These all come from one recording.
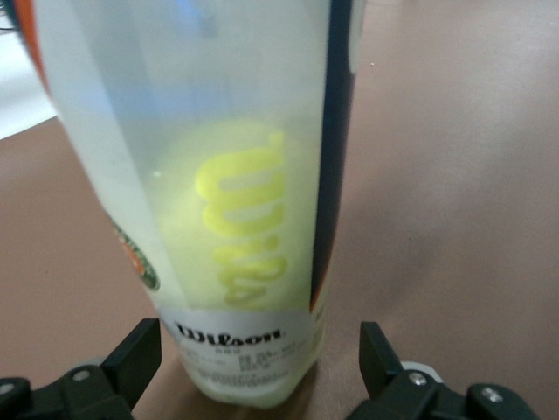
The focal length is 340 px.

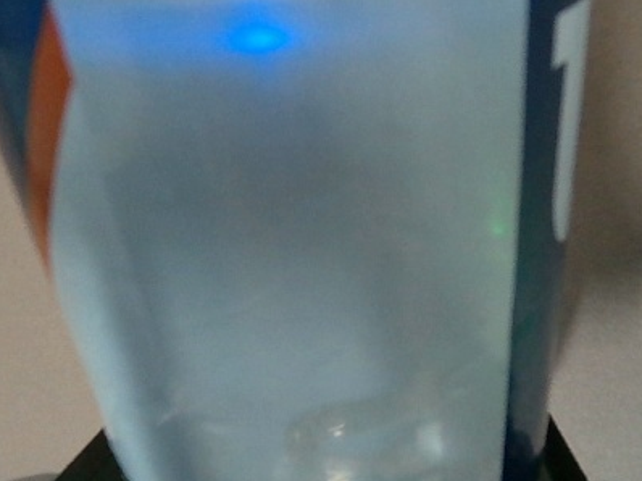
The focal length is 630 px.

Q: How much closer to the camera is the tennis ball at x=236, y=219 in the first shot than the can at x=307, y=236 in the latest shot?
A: 3.2 centimetres
